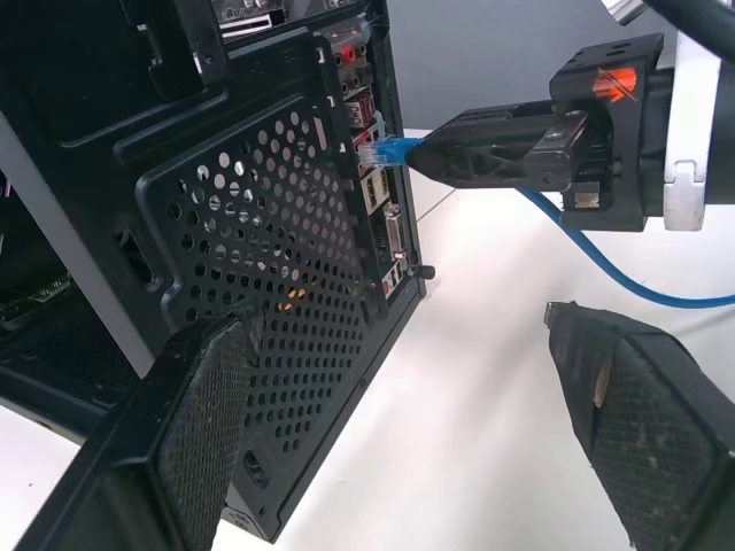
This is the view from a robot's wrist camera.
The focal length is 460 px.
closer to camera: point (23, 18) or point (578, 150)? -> Point (23, 18).
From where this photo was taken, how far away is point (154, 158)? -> About 13.5 cm.
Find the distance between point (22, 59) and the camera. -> About 10.4 cm.
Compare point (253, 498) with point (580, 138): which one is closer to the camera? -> Point (580, 138).
